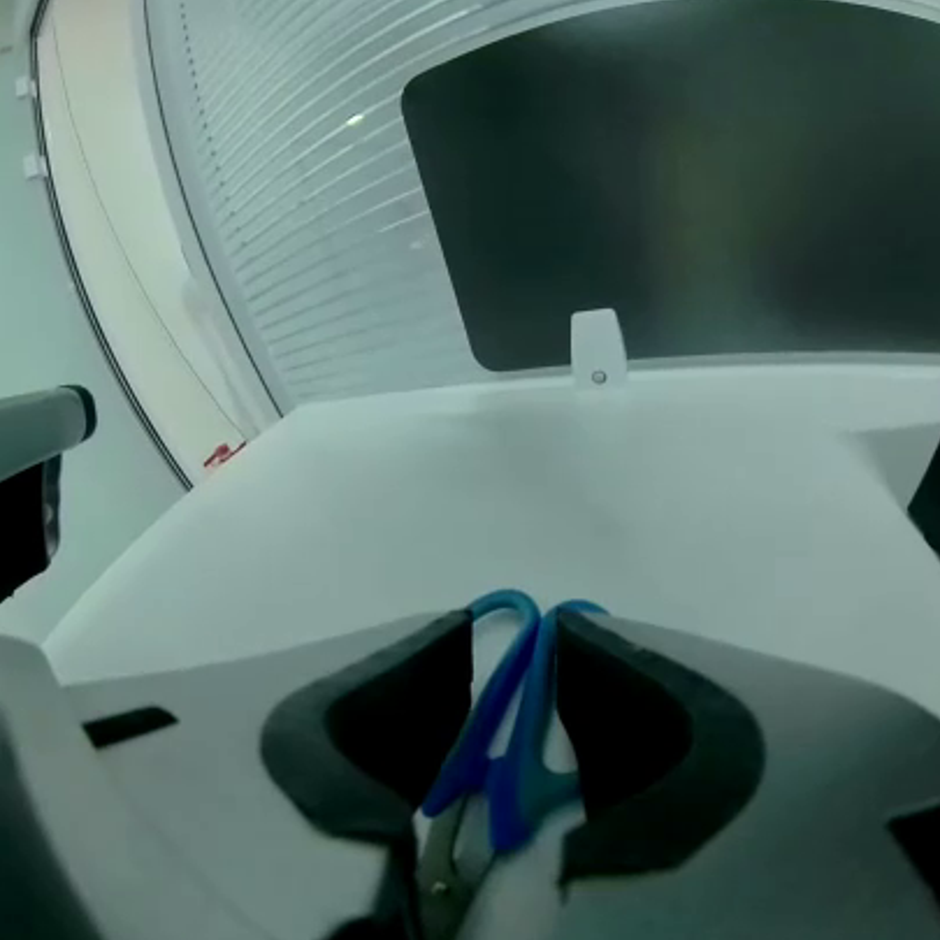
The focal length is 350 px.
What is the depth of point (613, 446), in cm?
19.8
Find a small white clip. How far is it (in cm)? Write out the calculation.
Location: (595, 349)
Opposite edges: (598, 309), (598, 384)
Span in pixels = 384 - 309 = 75 px
Real span: about 5.5 cm
Distance = focal length * real span / span in pixels = 350 * 5.5 / 75 = 25.7 cm
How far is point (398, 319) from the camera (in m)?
0.34
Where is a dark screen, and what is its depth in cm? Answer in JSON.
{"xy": [797, 182], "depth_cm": 14.9}
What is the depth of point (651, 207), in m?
0.19
